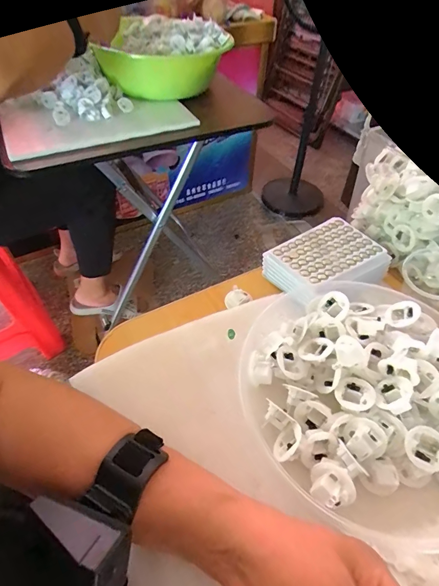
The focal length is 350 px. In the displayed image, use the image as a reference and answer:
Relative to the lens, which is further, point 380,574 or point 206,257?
point 206,257

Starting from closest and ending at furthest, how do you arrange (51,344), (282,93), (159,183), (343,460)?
(343,460), (51,344), (159,183), (282,93)

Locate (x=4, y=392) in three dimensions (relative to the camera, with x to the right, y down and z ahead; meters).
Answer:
(-0.161, 0.075, 0.261)

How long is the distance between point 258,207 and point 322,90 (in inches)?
30.30

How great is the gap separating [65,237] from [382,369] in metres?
1.133

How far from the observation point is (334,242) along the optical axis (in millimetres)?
434

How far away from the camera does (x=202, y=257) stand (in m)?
1.495

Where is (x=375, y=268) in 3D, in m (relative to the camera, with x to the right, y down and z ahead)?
(0.189, -0.029, 0.421)

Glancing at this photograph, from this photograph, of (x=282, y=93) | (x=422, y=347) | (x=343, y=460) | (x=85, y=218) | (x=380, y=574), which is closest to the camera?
(x=380, y=574)

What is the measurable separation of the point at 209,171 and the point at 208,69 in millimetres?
732

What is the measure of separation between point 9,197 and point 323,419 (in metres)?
0.719

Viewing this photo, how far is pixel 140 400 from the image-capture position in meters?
0.331

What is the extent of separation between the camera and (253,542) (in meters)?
0.204

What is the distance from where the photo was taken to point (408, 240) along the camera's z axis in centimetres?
41.7

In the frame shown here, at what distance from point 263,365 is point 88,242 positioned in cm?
104.0

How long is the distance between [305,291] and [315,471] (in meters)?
0.177

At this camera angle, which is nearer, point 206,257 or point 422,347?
point 422,347

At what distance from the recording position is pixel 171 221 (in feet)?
4.369

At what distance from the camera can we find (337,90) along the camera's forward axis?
1.889 meters

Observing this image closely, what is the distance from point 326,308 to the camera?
1.174ft

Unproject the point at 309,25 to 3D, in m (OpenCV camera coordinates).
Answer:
(0.484, -1.434, 1.867)

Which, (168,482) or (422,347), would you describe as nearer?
(168,482)

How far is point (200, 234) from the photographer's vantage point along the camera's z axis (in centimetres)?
153.3
